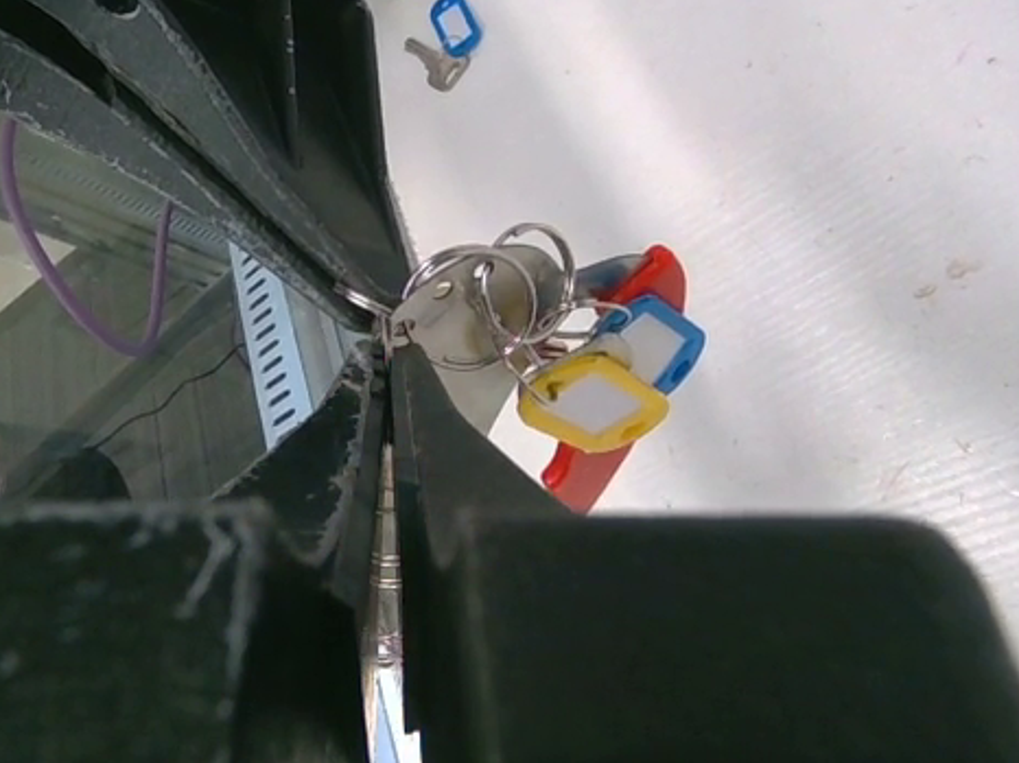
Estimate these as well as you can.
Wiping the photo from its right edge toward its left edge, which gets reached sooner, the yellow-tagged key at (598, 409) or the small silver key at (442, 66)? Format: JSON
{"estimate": "the yellow-tagged key"}

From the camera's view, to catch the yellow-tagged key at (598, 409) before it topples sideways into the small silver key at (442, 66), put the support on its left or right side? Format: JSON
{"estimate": "left"}

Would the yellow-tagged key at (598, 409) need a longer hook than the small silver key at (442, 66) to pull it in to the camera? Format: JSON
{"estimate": "no"}

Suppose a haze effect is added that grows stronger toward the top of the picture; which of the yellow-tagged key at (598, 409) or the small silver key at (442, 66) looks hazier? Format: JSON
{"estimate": "the small silver key"}

